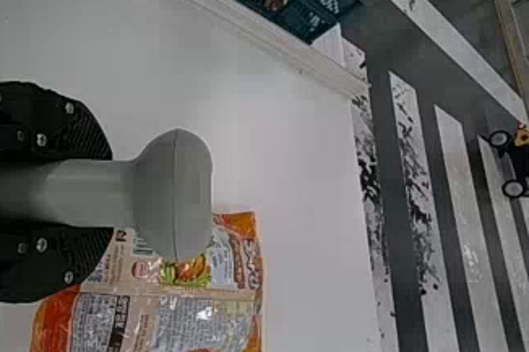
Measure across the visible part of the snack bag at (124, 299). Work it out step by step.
True span ≈ 21.1 cm
Edges: (42, 306), (262, 290)
Span in the image = √((262 − 42)² + (306 − 290)²) = 221 px
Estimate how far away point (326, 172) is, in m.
0.59
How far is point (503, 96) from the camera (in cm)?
472.4
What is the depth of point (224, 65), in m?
0.51
